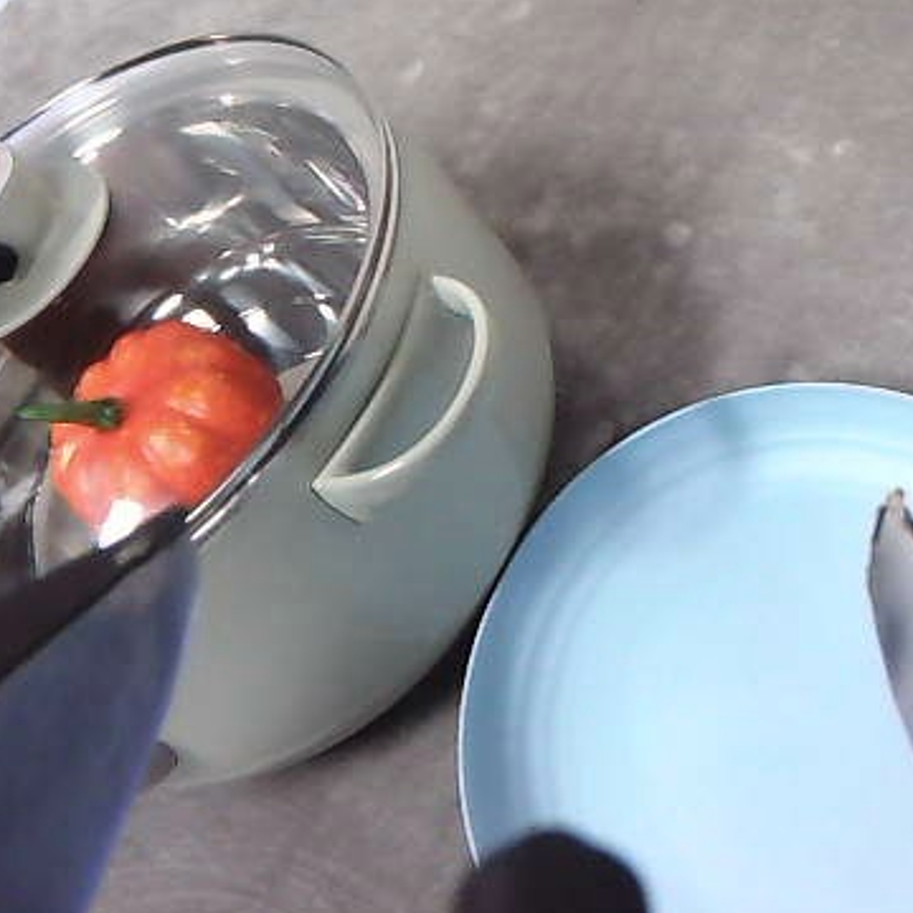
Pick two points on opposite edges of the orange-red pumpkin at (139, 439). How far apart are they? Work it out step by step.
Real span ≈ 7.7 cm
Endpoints: (70, 509), (237, 342)
Apparent span = √((237 − 70)² + (509 − 342)²) = 236 px
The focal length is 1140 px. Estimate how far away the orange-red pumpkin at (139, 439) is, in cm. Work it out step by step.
Depth = focal length × real span ÷ apparent span = 1140 × 7.7 ÷ 236 = 37.2 cm
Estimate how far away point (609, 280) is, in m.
0.465
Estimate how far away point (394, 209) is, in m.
0.336
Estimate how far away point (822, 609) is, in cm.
35.3
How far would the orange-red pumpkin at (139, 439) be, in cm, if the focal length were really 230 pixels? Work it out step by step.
Depth = focal length × real span ÷ apparent span = 230 × 7.7 ÷ 236 = 7.5 cm
